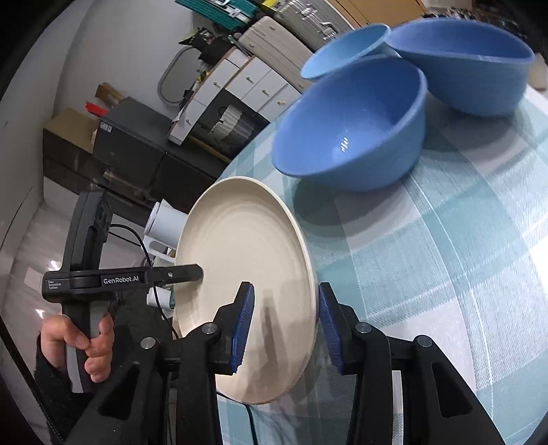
**Would you say the teal-and-white checked cloth at [445, 259] is behind the spot at [340, 291], depth-wise, from the camera's view?**
nope

**How much distance separates the camera from the dark cabinet at [136, 150]? No need to be exact.**
150 cm

**How far is the spot at [218, 95] from me, looking through this camera? No need to be exact.**
138 cm

**Measure how far the dark cabinet at [136, 150] and the spot at [340, 291] are from each other. No need to be exact.**
211 cm

**Distance of the spot at [363, 93] from the lens? No need to be exact.**
20 cm

